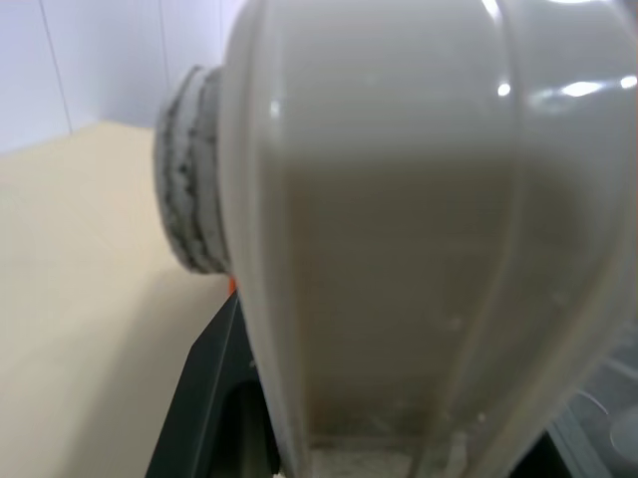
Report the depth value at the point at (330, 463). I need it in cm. Approximately 6.4 cm
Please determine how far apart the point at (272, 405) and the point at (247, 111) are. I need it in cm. Approximately 4.7 cm
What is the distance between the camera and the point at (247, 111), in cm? Approximately 6.1 cm
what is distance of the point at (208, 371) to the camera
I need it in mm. Approximately 62 mm
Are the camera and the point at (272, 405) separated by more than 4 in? No
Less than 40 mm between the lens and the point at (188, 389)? No
